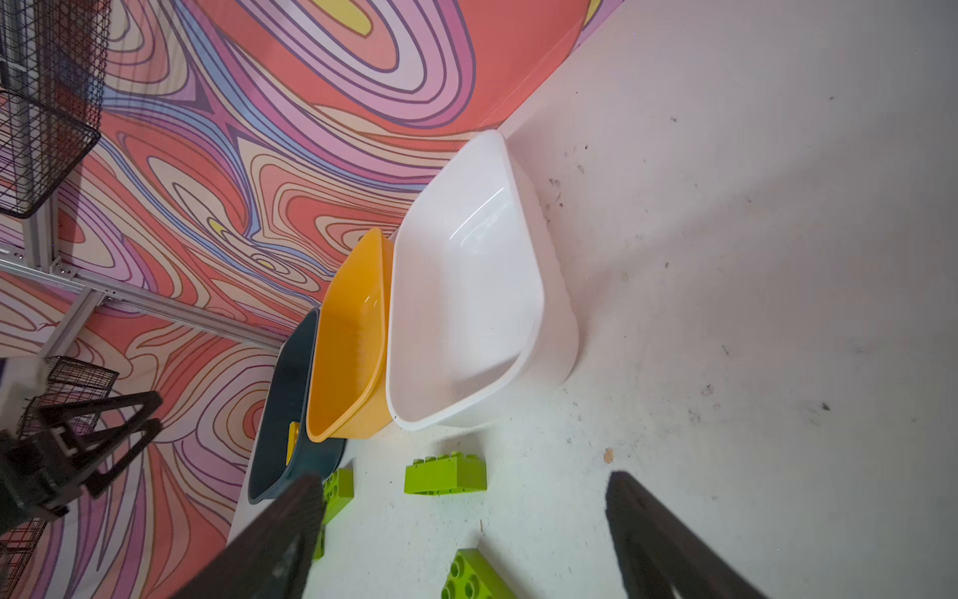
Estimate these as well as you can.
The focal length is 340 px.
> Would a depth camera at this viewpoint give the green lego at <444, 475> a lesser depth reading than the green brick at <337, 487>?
Yes.
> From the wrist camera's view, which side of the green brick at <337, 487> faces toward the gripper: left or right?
Right.
